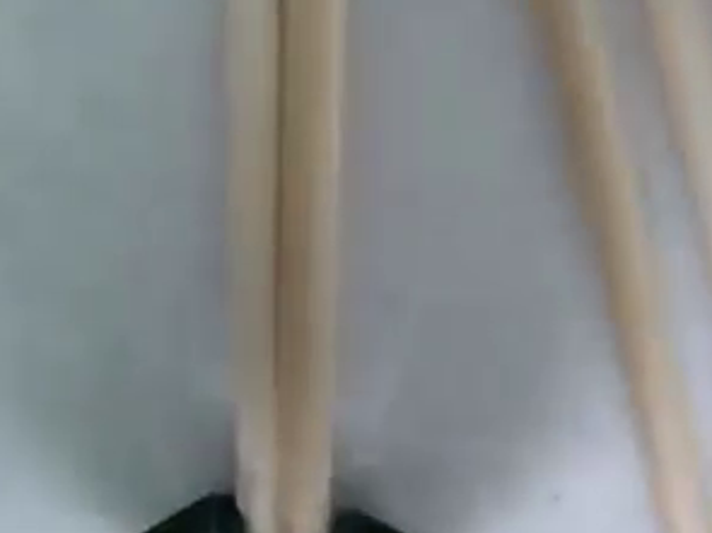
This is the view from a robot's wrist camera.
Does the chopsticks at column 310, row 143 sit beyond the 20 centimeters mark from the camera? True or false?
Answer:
False
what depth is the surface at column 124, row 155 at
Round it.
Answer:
12 centimeters
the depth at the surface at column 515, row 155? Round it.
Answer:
12 centimeters
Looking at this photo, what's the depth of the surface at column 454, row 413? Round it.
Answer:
14 centimeters
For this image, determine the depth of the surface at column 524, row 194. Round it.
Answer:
12 centimeters
